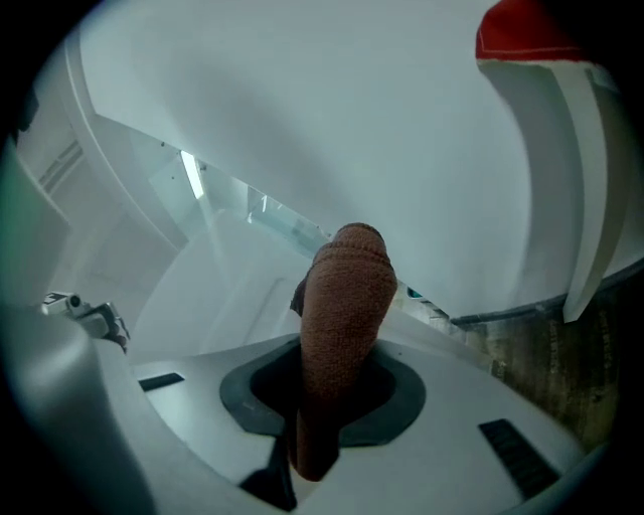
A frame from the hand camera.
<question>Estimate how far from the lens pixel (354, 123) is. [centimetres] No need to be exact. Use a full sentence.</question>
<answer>The distance between the lens and pixel (354, 123) is 14 cm.</answer>
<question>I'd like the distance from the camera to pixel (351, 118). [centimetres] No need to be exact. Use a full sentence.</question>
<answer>The distance between the lens and pixel (351, 118) is 14 cm.</answer>
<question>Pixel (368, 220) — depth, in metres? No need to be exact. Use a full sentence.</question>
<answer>Looking through the camera, pixel (368, 220) is about 0.27 m away.</answer>
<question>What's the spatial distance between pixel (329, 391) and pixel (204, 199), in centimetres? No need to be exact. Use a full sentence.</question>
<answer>The estimated distance from pixel (204, 199) to pixel (329, 391) is 381 cm.</answer>
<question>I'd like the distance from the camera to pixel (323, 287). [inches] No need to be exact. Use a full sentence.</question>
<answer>Pixel (323, 287) is at a depth of 3 in.</answer>
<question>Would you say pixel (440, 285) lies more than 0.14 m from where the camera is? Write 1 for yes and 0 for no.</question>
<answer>1</answer>
